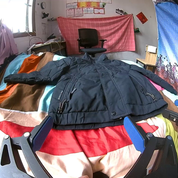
Along the camera's viewing axis, the wooden chair near 148,60 is 1154 mm out.
The direct distance between the bright patchwork cover near 22,96 and the dark navy padded jacket near 94,87 works out to 307 mm.
The bright patchwork cover near 22,96 has a depth from the camera of 278 mm.
Comparing the cluttered desk near 48,46 and the dark navy padded jacket near 94,87, the smaller distance from the camera belongs to the dark navy padded jacket.
The picture puts the black office chair near 91,41 at a depth of 1636 mm.
When point 110,72 and point 81,123 are compared by camera distance, the farther is point 110,72.
The difference in camera distance, point 111,27 minus point 140,83, is 1235 mm.
The distance of the cluttered desk near 48,46 from the wooden chair near 148,60 is about 1599 mm.
